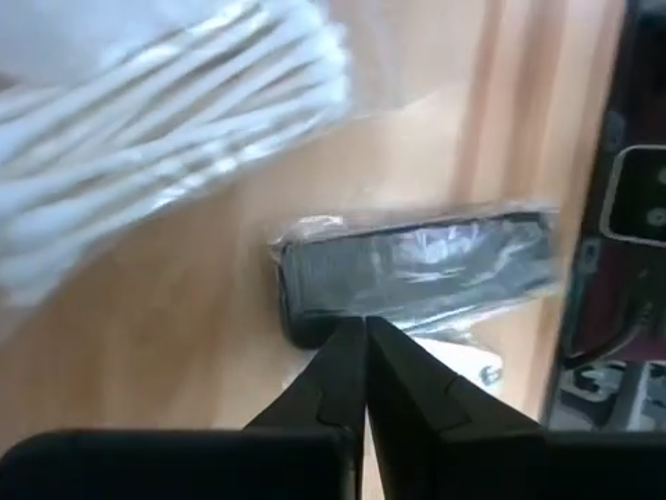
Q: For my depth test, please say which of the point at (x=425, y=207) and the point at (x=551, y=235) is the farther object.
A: the point at (x=551, y=235)
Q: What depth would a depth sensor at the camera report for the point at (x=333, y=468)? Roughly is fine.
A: 0.03 m
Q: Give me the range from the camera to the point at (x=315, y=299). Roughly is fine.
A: 0.11 m
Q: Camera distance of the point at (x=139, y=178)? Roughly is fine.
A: 0.08 m
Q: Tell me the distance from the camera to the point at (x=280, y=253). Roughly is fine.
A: 0.11 m
